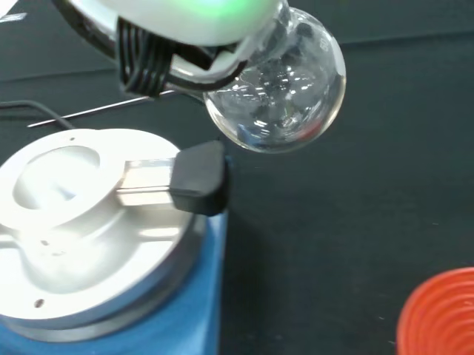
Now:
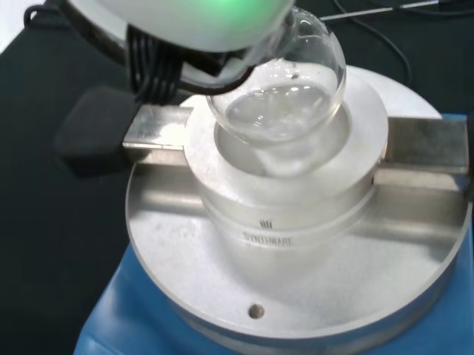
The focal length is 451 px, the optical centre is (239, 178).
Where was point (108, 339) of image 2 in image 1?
out of view
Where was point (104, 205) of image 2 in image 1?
out of view
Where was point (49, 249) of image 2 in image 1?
out of view
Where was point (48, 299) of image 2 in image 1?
out of view
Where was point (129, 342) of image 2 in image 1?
out of view
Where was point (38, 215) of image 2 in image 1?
out of view
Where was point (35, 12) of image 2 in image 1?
out of view
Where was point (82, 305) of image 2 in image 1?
out of view
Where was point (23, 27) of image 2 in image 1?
out of view
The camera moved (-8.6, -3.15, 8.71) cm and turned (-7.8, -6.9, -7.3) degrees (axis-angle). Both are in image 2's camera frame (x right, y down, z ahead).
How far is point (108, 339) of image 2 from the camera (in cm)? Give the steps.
Same point in image 1: out of view, so can't triangulate
Depth by eye: about 20.2 cm
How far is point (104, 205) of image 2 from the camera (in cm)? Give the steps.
Same point in image 1: out of view, so can't triangulate
Depth by eye: about 31.0 cm
